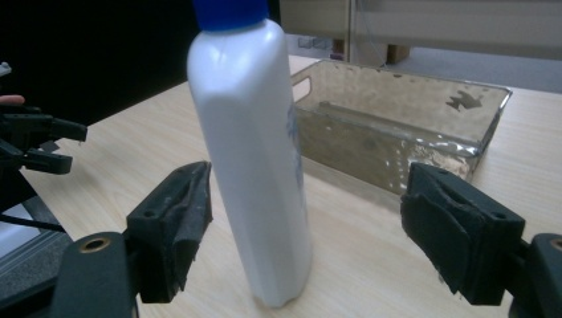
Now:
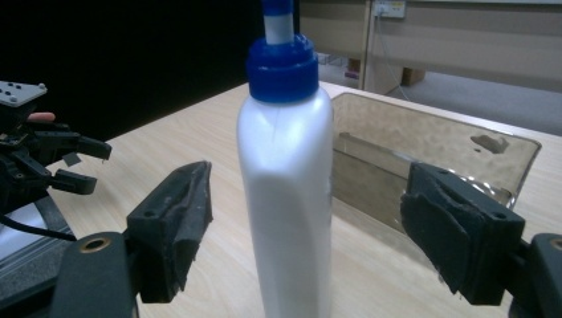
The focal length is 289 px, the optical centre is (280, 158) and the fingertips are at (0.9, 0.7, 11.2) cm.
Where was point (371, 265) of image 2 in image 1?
[352, 220]
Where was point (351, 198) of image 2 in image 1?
[331, 160]
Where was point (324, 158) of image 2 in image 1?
[279, 87]
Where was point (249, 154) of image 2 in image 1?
[198, 83]
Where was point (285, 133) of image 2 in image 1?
[233, 58]
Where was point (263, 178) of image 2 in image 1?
[211, 100]
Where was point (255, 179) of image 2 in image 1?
[204, 105]
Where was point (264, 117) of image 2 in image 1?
[211, 45]
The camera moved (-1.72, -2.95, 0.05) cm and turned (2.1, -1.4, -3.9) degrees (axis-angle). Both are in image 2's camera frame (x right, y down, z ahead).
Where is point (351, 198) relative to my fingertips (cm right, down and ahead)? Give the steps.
Same point in image 1: (331, 160)
Lens distortion: small
With the camera's turn undone = (331, 160) rotated by (-2.1, 1.4, 3.9) degrees = (338, 174)
Shift in y = 174 − 198 = -24 px
Pixels from centre = 174 − 158 = 16 px
Depth = (focal length × move down − pixels from centre × move ahead) ÷ shift = (289 × (-2.95) − 16 × 0.05) ÷ (-24) = (-852.55 − 0.8) ÷ (-24) = -853.35 ÷ (-24) = 35.6 cm
Right of the camera = (x − centre x) × depth ÷ focal length = (351 − 280) × 35.6 ÷ 289 = 8.7 cm
Down from the camera = (y − centre y) × depth ÷ focal length = (198 − 158) × 35.6 ÷ 289 = 4.9 cm
From the fingertips = (right, down, depth) − fingertips = (8.7, 4.9, 35.6) − (0.9, 0.7, 11.2) = (7.8, 4.2, 24.4) cm
Between the fingers? no
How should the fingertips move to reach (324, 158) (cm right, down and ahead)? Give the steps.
Same point in image 1: (279, 87)
Lens distortion: small
With the camera's turn undone = (279, 87) rotated by (-2.1, 1.4, 3.9) degrees = (290, 98)
Shift in y = 98 − 158 = -60 px
Pixels from centre = 98 − 158 = -60 px
Depth = (focal length × move down − pixels from centre × move ahead) ÷ shift = (289 × (-2.95) − (-60) × 0.05) ÷ (-60) = (-852.55 − (-3)) ÷ (-60) = -849.55 ÷ (-60) = 14.2 cm
Right of the camera = (x − centre x) × depth ÷ focal length = (324 − 280) × 14.2 ÷ 289 = 2.2 cm
Down from the camera = (y − centre y) × depth ÷ focal length = (158 − 158) × 14.2 ÷ 289 = 0.0 cm
From the fingertips = (right, down, depth) − fingertips = (2.2, 0.0, 14.2) − (0.9, 0.7, 11.2) = (1.3, -0.7, 3.0) cm
Between the fingers? no
